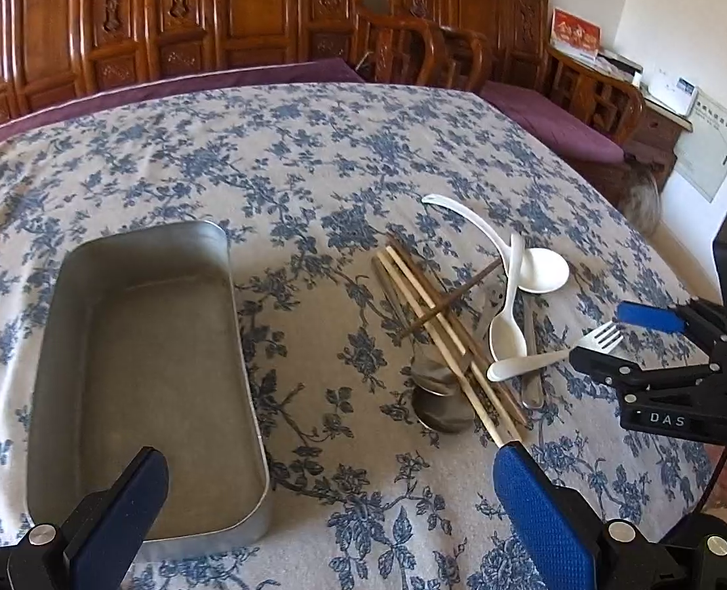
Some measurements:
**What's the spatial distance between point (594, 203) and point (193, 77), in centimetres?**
112.2 cm

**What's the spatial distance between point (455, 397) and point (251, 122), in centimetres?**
46.5 cm

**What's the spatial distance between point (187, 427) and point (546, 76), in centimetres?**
177.1 cm

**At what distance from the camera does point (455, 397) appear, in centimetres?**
25.3 cm

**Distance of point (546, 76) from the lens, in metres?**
1.383 m

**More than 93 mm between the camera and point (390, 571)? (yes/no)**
Yes

